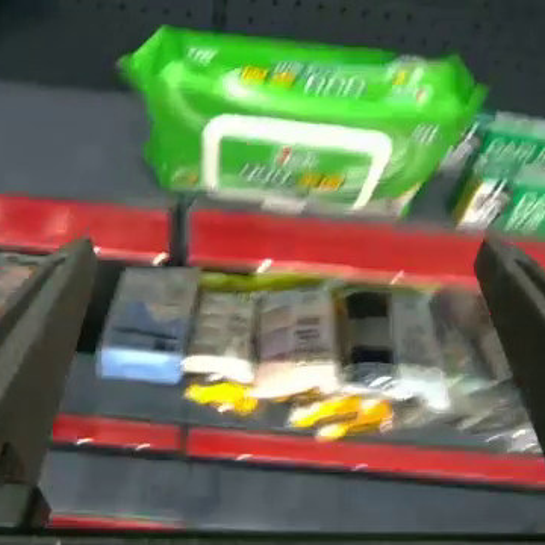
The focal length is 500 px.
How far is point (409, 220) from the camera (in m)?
0.359
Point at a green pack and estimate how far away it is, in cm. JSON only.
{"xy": [298, 123], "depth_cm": 29.4}
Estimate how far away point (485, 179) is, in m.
0.337
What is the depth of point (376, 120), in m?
0.290
